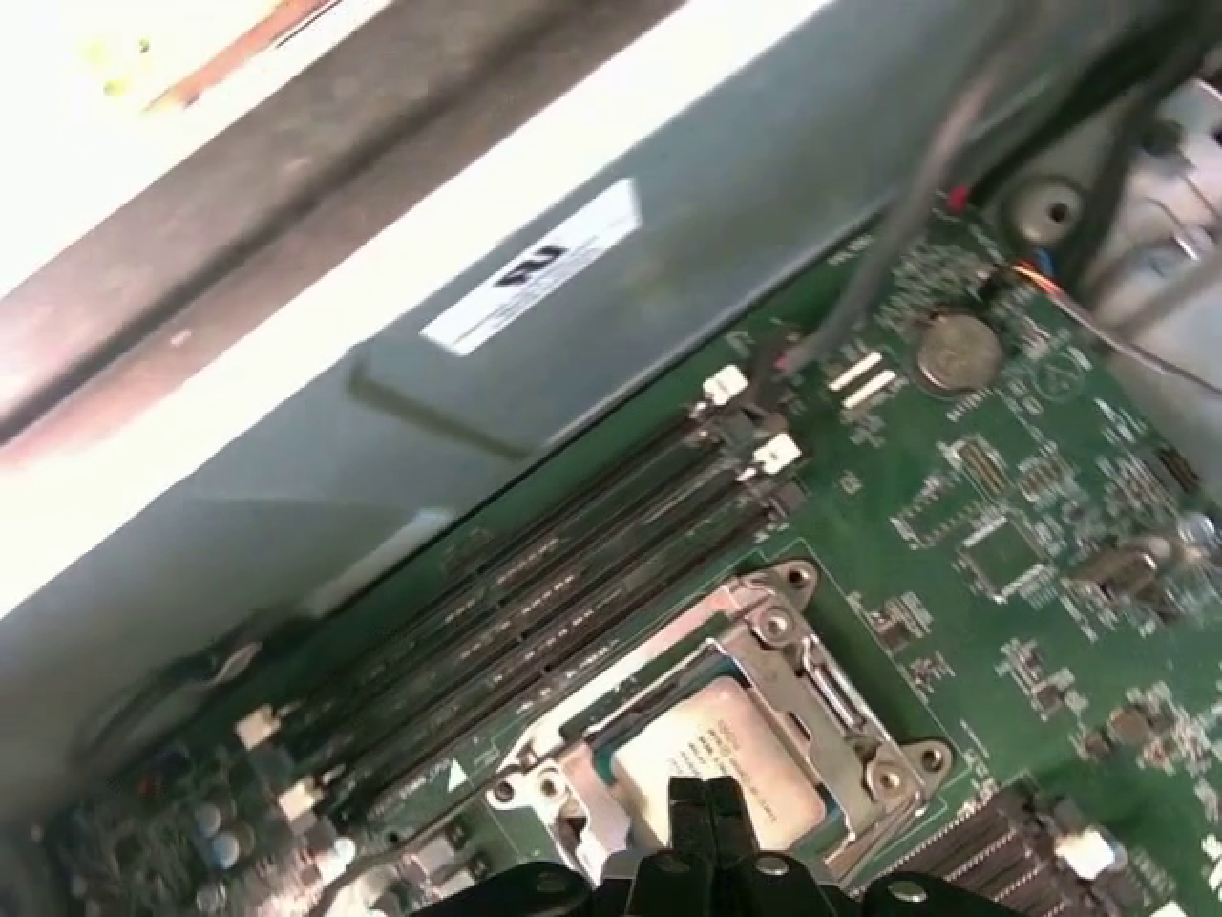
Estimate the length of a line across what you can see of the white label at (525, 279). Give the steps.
Actual span: about 3.1 cm
Opposite edges: (439, 344), (637, 197)
Span in the image = sqrt((637 - 439)^2 + (344 - 197)^2) = 247 px
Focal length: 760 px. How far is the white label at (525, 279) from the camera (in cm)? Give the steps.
Distance = focal length * actual span / span in the image = 760 * 3.1 / 247 = 9.5 cm
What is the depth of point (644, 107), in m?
0.053
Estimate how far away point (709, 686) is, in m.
0.186
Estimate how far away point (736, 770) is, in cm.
18.7
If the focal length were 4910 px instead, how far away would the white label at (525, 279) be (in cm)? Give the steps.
Distance = focal length * actual span / span in the image = 4910 * 3.1 / 247 = 61.6 cm
